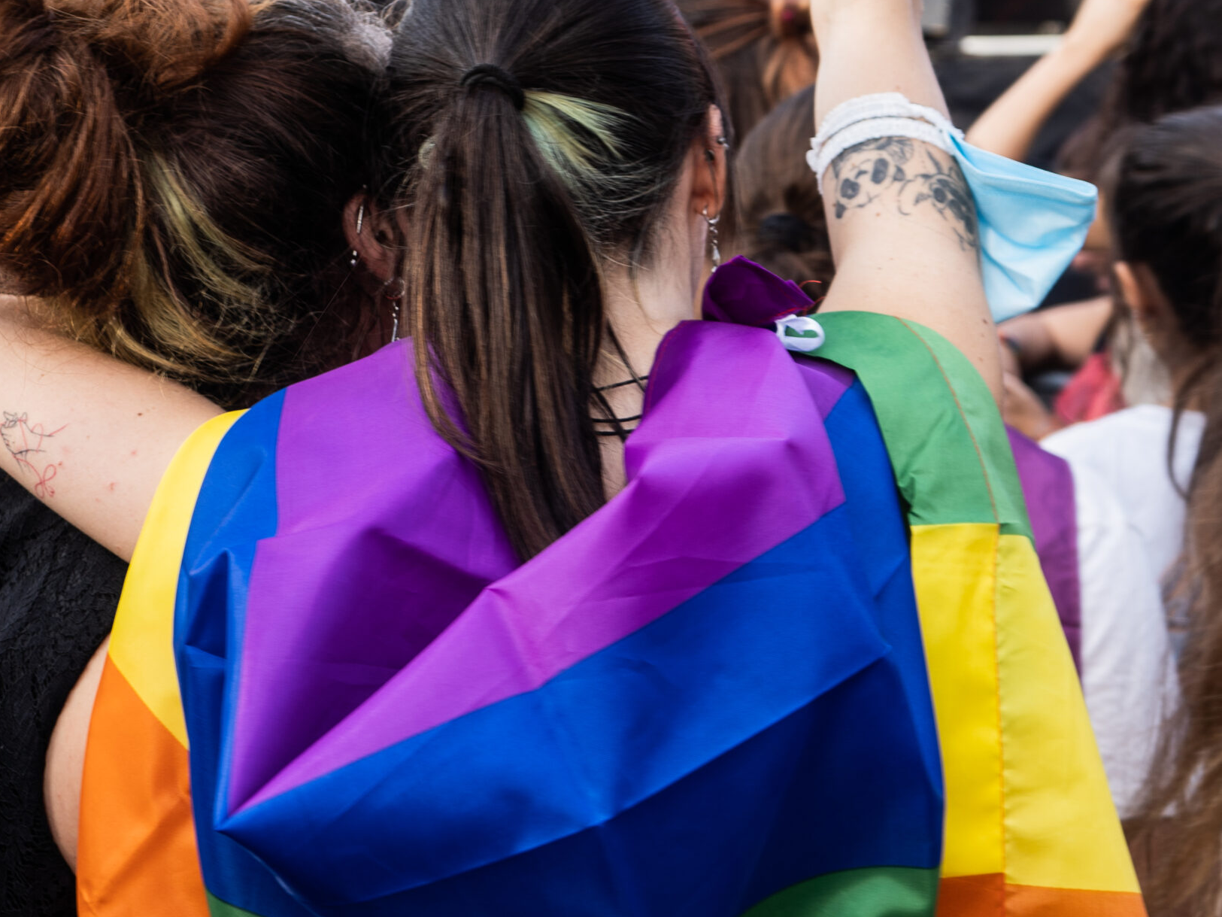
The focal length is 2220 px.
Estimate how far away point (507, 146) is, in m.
1.113
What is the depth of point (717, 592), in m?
1.031
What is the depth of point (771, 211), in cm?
163.6
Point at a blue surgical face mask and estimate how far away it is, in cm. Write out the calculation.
Pixel: (1023, 226)
Endpoints: (1001, 155), (1035, 305)
Size in pixels = √((1035 - 1001)² + (305 - 155)²) = 154 px
Actual size ≈ 8.5 cm
Depth = focal length × actual size / size in pixels = 2220 × 8.5 / 154 = 122.5 cm
